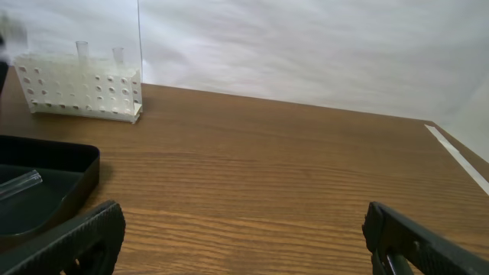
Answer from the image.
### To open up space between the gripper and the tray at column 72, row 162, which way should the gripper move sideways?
right

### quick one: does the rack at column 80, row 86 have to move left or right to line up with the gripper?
right

